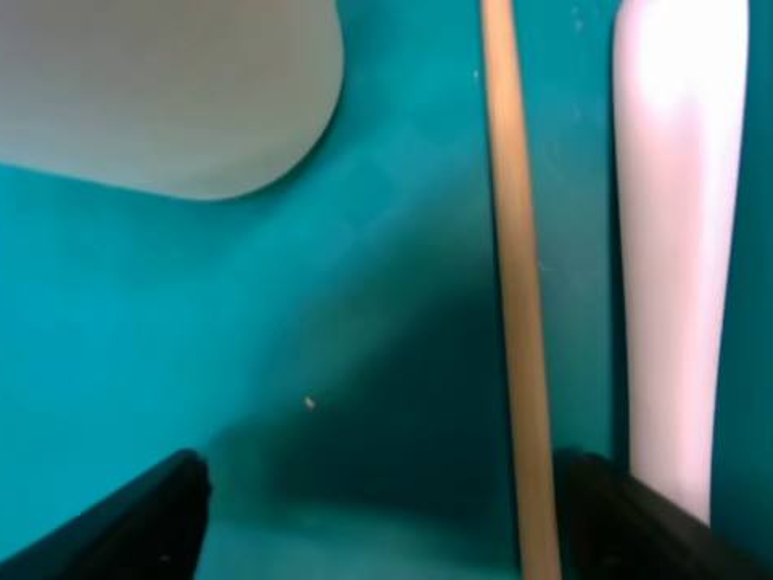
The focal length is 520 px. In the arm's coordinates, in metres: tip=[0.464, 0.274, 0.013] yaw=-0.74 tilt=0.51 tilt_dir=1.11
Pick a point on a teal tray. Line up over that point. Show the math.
Teal tray: at (116, 327)
Spot straight below the gripper: (394, 461)
Error right in the image ≈ -0.065 m
Error up in the image ≈ 0.026 m
Image right, in the arm's axes = (cos(yaw), sin(yaw)) = (cos(-0.74), sin(-0.74)) = (0.738, -0.674)
Image up, in the arm's axes = (-sin(yaw), cos(yaw)) = (0.674, 0.738)
Move = error right × image right + error up × image up = -0.065 × (0.738, -0.674) + 0.026 × (0.674, 0.738) = (-0.030, 0.063) m
New position = tip + move = (0.464, 0.274) + (-0.030, 0.063) = (0.434, 0.337) m
Length of the move = √((-0.030)² + 0.063²) = 0.070 m
Lined up before the move (within 0.02 m)? 0.070 ≥ 0.02, so no
